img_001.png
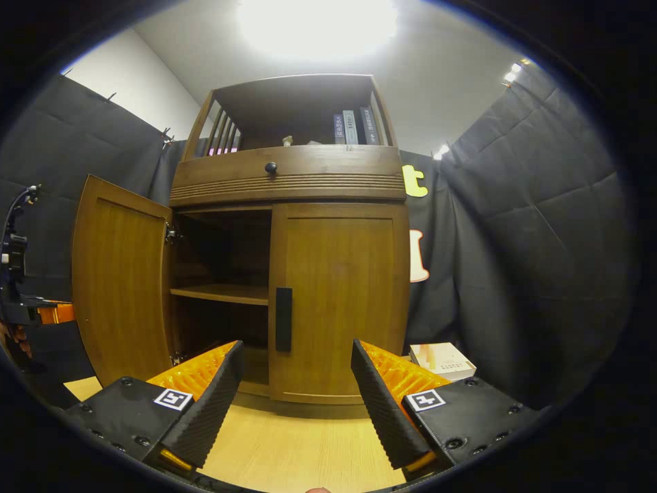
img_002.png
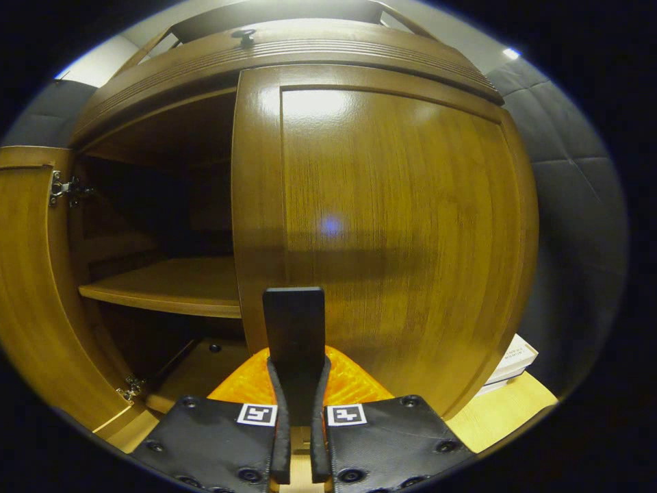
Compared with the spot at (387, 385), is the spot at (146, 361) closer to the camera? no
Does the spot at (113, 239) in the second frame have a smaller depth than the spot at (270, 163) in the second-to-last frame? yes
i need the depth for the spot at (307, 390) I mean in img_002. around 74 millimetres
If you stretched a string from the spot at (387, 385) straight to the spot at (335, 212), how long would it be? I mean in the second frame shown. around 176 millimetres
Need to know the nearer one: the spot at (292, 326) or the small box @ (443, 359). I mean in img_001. the spot at (292, 326)
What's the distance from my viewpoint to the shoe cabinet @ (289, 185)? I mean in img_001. around 422 millimetres
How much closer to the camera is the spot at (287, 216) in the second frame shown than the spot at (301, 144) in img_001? 720 millimetres
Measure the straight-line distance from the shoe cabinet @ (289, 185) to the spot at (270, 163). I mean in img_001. around 68 millimetres
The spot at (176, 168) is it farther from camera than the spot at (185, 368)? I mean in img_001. yes
